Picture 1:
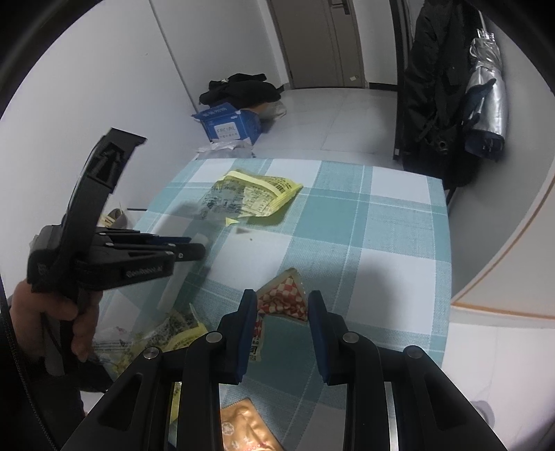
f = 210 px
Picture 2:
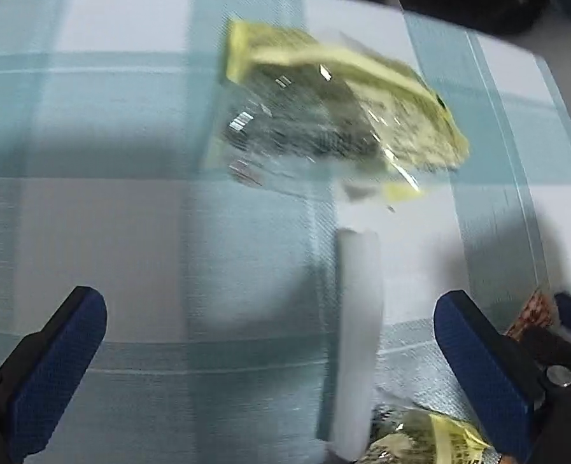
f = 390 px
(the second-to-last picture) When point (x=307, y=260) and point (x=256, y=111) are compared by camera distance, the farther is point (x=256, y=111).
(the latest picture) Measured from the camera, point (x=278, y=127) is 17 centimeters away.
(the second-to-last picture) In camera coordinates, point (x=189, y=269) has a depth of 23 centimeters.
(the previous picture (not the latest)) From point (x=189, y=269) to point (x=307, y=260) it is 13 centimeters.
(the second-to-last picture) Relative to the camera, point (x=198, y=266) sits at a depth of 23 centimeters.
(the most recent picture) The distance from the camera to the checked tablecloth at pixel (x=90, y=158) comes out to 16 centimeters.
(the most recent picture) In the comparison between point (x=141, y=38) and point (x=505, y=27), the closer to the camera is point (x=141, y=38).
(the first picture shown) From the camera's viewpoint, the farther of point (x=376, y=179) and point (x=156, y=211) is point (x=156, y=211).
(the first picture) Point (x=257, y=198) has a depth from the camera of 21 centimeters.
